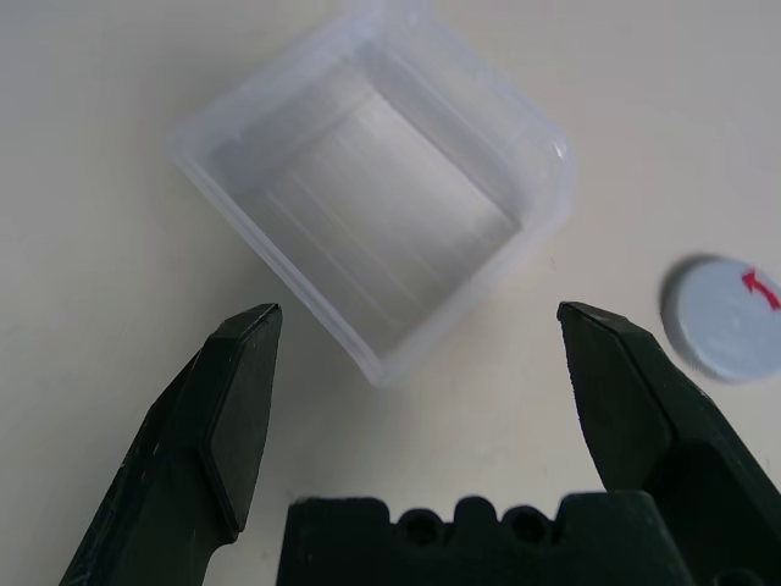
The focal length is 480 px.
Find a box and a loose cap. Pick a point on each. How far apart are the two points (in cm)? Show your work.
Box: pixel (372, 195), depth: about 19.6 cm
Loose cap: pixel (730, 318), depth: about 18.4 cm
Gap across the image: about 14.6 cm
Depth gap = 19.6 - 18.4 = 1.2 cm
Straight-line distance = sqrt(gap across the image^2 + depth gap^2) = sqrt(14.6^2 + 1.2^2) = 14.6 cm
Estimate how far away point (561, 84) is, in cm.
21.8
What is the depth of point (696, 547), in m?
0.074
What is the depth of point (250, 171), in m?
0.196
